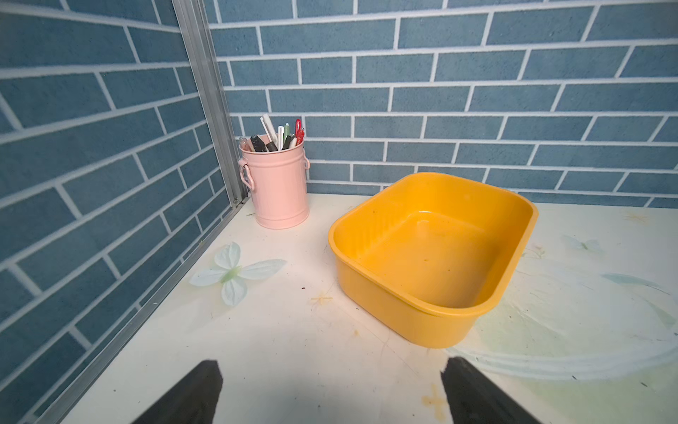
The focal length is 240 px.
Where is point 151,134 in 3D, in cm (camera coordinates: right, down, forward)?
(-25.3, -12.2, 33.4)

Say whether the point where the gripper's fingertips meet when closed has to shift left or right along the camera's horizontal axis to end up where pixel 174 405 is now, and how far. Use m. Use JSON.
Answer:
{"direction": "left", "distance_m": 0.045}

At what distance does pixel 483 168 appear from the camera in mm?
431

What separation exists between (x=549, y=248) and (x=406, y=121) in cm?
27.6

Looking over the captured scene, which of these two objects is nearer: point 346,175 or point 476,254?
point 476,254

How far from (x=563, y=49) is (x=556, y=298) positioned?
0.323m

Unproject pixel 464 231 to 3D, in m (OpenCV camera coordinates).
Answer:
(0.201, 0.007, 0.357)

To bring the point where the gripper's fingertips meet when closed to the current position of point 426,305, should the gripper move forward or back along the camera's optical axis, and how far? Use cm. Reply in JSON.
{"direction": "forward", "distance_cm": 8.5}

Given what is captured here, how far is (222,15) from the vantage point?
380 mm

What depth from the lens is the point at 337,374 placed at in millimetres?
205

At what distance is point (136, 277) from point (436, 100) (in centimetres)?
51.8

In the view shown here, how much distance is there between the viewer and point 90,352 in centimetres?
27.7

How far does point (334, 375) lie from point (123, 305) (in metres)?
0.299

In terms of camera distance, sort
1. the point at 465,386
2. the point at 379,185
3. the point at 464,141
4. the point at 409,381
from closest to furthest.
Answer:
1. the point at 465,386
2. the point at 409,381
3. the point at 464,141
4. the point at 379,185

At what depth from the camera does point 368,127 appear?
17.02 inches

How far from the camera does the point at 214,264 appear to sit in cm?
32.7

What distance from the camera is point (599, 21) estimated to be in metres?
0.313

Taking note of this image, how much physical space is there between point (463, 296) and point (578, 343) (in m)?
0.097

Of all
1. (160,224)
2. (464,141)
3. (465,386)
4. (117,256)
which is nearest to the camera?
(465,386)

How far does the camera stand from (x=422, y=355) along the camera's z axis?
21.4 centimetres

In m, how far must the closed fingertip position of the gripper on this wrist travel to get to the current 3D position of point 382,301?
0.134

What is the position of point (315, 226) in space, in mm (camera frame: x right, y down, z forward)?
(-27, 0, 388)

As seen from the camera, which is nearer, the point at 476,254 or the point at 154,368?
the point at 154,368

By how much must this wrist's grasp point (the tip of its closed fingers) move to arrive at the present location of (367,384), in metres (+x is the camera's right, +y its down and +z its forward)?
(0.030, 0.072, 0.102)

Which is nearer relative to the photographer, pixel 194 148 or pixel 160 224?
pixel 160 224

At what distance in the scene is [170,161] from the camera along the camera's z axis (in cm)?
36.9

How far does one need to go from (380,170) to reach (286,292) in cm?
29.7
